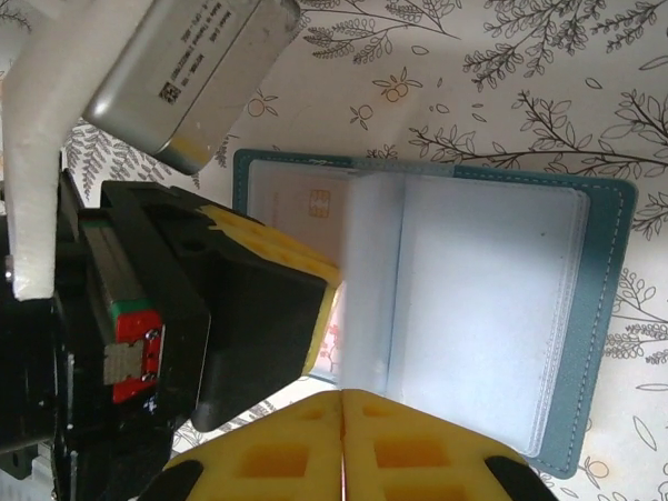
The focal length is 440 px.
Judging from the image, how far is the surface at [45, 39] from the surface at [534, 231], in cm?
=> About 15 cm.
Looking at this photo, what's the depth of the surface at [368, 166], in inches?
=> It's 7 in away.
